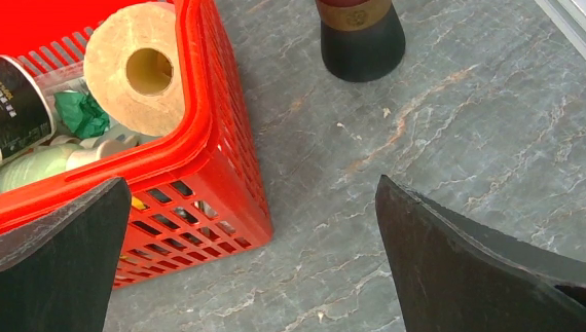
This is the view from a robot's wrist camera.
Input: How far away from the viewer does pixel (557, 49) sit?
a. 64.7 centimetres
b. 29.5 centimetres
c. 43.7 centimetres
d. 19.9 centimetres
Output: c.
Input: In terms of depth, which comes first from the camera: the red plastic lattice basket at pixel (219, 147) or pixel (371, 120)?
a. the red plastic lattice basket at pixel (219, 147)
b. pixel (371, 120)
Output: a.
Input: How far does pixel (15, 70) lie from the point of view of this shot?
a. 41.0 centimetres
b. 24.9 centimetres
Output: a.
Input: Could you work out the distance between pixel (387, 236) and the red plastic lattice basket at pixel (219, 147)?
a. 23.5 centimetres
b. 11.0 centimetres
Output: b.
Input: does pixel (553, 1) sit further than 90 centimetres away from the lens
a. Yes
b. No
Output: b.
